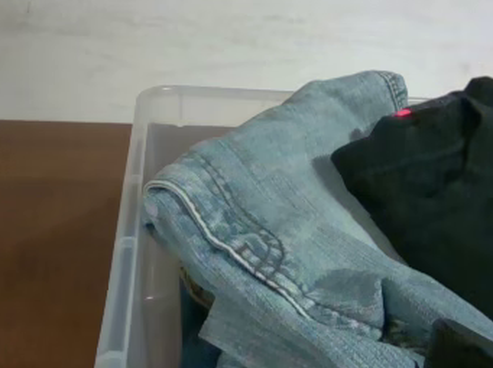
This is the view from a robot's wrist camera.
Looking down the gripper's axis, the fingertips are behind the light denim located at <324, 310> by 5.4 cm.
Looking down the gripper's axis, the fingertips are behind the container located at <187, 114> by 26.4 cm.
For alignment with the light denim located at <324, 310>, the direction of travel is right.
To center on the container, the arm must translate left.
